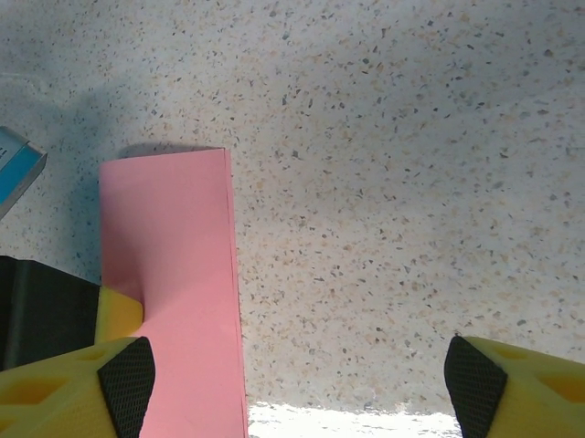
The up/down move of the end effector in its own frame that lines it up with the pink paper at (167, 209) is 1 inch down.
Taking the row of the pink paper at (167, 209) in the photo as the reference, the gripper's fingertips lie below it.
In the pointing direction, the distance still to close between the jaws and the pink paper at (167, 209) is 6 inches.
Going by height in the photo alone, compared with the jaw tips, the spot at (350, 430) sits lower.
